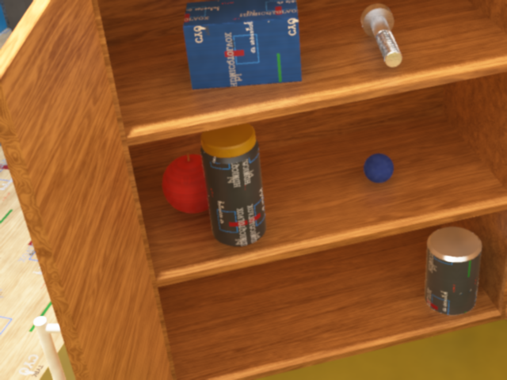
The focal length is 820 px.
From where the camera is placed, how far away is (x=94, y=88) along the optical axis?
2.522 feet

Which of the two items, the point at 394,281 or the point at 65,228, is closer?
the point at 65,228

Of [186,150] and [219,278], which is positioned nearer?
[186,150]

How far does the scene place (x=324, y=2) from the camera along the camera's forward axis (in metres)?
1.079

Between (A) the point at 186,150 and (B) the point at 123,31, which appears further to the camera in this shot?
(A) the point at 186,150

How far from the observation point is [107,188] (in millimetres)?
801

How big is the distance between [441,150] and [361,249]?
234mm

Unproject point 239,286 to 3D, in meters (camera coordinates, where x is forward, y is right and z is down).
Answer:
(1.260, -0.021, 0.148)

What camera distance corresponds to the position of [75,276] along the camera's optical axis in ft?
2.281

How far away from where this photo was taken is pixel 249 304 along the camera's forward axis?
1.226 meters

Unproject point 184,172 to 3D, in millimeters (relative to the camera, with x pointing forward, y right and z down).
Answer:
(1040, -87, -23)

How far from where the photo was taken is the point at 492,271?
116.5cm

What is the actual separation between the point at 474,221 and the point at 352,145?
21.1cm

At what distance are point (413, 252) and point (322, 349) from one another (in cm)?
24.7

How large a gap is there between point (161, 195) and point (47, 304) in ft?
5.130

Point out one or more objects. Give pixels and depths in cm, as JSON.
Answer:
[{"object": "bolt", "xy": [379, 29], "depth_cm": 95.5}, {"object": "box", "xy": [242, 43], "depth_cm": 89.9}]

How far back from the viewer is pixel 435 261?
112.7cm

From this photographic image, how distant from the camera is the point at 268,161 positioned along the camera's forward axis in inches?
45.86
